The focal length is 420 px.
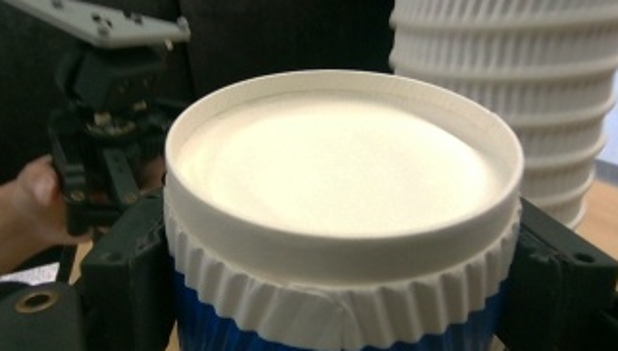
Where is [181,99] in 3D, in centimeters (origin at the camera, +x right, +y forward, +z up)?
(-37.9, 123.3, 22.6)

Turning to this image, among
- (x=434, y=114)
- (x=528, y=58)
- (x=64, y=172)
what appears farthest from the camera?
(x=64, y=172)

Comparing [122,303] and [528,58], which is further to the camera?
[528,58]

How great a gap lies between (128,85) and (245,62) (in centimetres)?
108.5

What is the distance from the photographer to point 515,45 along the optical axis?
0.130 meters

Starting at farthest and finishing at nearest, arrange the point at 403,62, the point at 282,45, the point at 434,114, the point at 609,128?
the point at 609,128 > the point at 282,45 > the point at 403,62 > the point at 434,114

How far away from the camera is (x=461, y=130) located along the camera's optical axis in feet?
0.277

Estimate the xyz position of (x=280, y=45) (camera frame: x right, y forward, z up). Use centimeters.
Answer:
(-9.0, 128.9, 39.8)

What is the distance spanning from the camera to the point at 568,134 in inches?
5.47

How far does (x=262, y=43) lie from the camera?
1267 millimetres

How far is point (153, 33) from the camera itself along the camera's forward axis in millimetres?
238

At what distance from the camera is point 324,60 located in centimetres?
136.9

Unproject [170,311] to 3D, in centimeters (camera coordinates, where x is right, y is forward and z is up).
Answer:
(-2.7, 7.8, -2.6)

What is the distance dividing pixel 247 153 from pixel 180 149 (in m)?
0.012

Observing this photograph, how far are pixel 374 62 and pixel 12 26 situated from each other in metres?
1.045

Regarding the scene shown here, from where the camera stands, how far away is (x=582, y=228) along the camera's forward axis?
43.2cm

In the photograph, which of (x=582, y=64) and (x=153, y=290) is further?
(x=582, y=64)

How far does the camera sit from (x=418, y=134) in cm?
8.3

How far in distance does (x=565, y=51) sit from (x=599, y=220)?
0.393 m

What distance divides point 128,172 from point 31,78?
1.027 meters

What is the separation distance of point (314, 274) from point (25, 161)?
1.273m

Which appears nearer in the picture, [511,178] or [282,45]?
[511,178]

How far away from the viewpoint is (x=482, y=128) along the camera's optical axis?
0.082m
